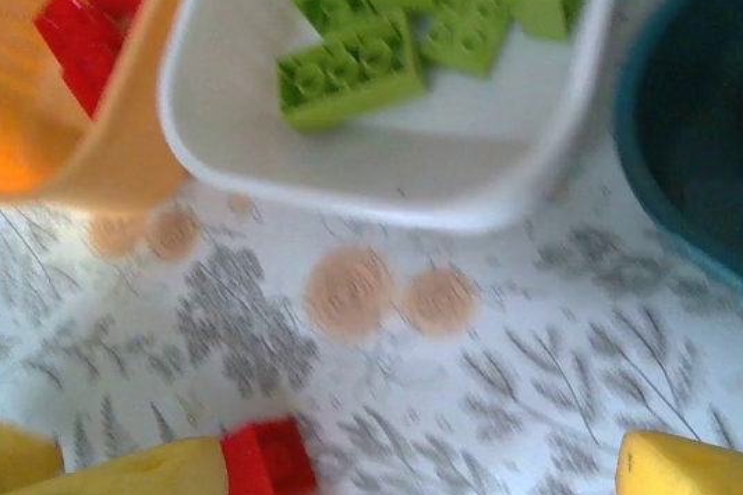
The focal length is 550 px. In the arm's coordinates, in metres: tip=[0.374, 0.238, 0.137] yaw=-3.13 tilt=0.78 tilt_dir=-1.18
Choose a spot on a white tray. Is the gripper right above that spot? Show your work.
White tray: at (384, 158)
Going straight down, the gripper lands at: (530, 433)
Error right in the picture ≈ -0.056 m
Error up in the picture ≈ 0.117 m
Picture right, in the arm's axes = (cos(yaw), sin(yaw)) = (cos(-3.13), sin(-3.13)) = (-1.000, -0.012)
Picture up, in the arm's axes = (-sin(yaw), cos(yaw)) = (0.012, -1.000)
Move = error right * picture right + error up * picture up = -0.056 * (-1.000, -0.012) + 0.117 * (0.012, -1.000) = (0.057, -0.116) m
Target = tip + move = (0.374, 0.238) + (0.057, -0.116) = (0.431, 0.122) m
Distance to move = sqrt(0.057^2 + (-0.116)^2) = 0.129 m
Lined up (within 0.02 m)? 0.129 >= 0.02, so no
